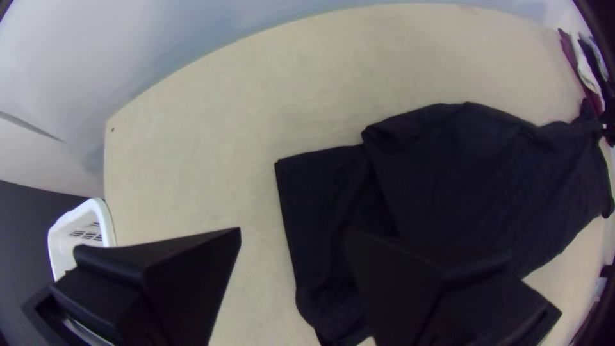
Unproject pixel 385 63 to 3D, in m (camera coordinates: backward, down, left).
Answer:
(-0.186, -0.115, -0.094)

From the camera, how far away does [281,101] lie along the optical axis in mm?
199

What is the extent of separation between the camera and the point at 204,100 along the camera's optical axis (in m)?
0.22

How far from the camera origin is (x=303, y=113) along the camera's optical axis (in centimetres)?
19.3

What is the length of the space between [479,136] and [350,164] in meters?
0.13

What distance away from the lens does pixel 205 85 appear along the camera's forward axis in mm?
220

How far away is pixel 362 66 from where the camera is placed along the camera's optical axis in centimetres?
19.0

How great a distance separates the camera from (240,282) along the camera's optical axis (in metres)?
0.18

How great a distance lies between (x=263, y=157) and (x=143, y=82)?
0.38 meters

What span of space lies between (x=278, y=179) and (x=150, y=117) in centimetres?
19.0

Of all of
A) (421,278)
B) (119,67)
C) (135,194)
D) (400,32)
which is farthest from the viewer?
(119,67)

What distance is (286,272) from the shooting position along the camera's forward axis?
0.17 meters

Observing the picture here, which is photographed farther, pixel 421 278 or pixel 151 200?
pixel 151 200

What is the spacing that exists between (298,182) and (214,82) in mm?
147

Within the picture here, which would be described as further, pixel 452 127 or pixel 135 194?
pixel 135 194

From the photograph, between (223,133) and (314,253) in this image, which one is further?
(223,133)

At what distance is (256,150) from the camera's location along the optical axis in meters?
0.20

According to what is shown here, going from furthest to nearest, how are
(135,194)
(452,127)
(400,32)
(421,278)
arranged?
(135,194) > (400,32) > (452,127) > (421,278)

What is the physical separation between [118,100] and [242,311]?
19.65 inches

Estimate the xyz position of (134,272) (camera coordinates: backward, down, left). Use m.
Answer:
(-0.038, 0.022, 0.037)

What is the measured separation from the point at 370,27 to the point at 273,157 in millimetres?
185

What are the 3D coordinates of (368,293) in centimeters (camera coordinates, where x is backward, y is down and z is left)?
(-7.7, 4.7, -3.1)

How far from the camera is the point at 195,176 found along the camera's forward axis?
0.20m
